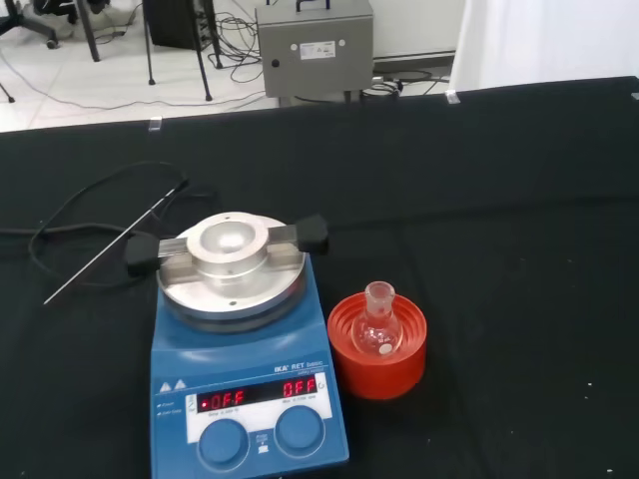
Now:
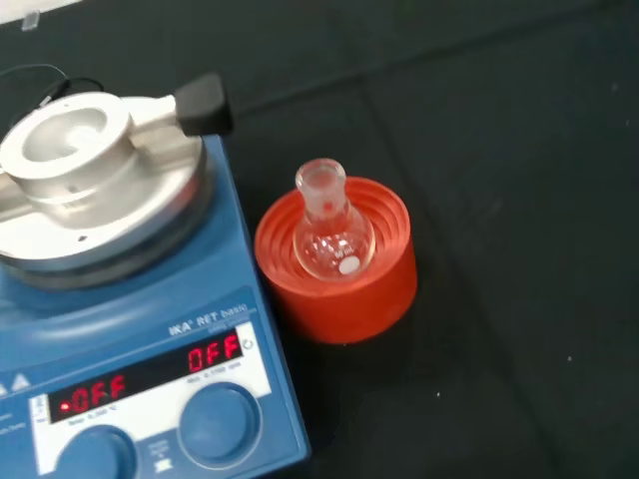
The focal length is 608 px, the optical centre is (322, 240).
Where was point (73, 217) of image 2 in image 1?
[224, 288]
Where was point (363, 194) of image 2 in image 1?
[400, 306]
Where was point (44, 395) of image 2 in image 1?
[194, 395]
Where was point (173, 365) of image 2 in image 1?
[274, 390]
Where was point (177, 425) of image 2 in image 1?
[274, 426]
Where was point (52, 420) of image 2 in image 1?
[198, 411]
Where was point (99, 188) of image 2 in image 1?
[245, 274]
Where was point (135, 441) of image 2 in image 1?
[248, 432]
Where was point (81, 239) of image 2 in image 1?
[231, 303]
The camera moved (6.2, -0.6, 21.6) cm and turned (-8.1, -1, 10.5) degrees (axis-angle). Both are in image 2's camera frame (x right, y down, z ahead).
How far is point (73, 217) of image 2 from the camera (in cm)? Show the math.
Same point in image 1: (224, 288)
Lens distortion: small
With the camera's turn undone = (224, 288) rotated by (8.1, 1, -10.5) degrees = (238, 218)
Parallax in x = 238 - 73 = 165 px
Pixels from centre = 238 - 322 = -84 px
Depth = (focal length × move right - pixels from centre × move ahead) / parallax = (608 × 6.2 - (-84) × 21.6) / 165 = (3769.6 - (-1814.4)) / 165 = 5584 / 165 = 33.8 cm
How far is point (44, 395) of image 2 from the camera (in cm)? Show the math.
Same point in image 1: (194, 395)
Lens distortion: small
With the camera's turn undone = (194, 395) rotated by (8.1, 1, -10.5) degrees = (230, 325)
Parallax in x = 230 - 44 = 186 px
Pixels from centre = 230 - 322 = -92 px
Depth = (focal length × move right - pixels from centre × move ahead) / parallax = (608 × 6.2 - (-92) × 21.6) / 186 = (3769.6 - (-1987.2)) / 186 = 5756.8 / 186 = 31.0 cm
